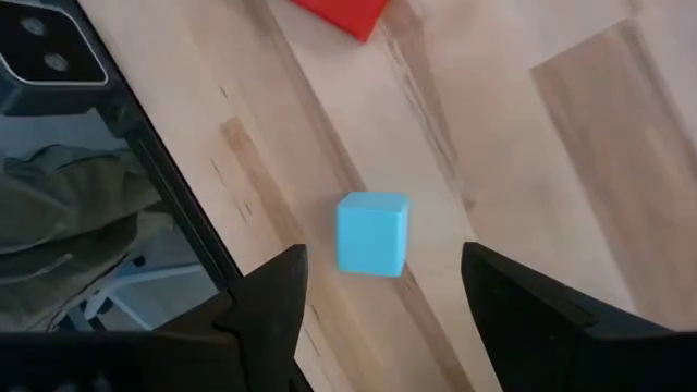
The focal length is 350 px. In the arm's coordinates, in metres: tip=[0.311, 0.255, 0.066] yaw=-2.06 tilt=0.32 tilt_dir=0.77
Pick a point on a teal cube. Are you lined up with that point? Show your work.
Teal cube: at (371, 231)
Going straight down, the gripper lands at: (414, 208)
Error right in the picture ≈ -0.015 m
Error up in the picture ≈ -0.007 m
Picture right, in the arm's axes = (cos(yaw), sin(yaw)) = (cos(-2.06), sin(-2.06)) = (-0.470, -0.883)
Picture up, in the arm's axes = (-sin(yaw), cos(yaw)) = (0.883, -0.470)
Move = error right * picture right + error up * picture up = -0.015 * (-0.470, -0.883) + (-0.007) * (0.883, -0.470) = (0.001, 0.017) m
Target = tip + move = (0.311, 0.255) + (0.001, 0.017) = (0.312, 0.272) m
Distance to move = sqrt(0.001^2 + 0.017^2) = 0.017 m
Lined up (within 0.02 m)? 0.017 < 0.02, so yes
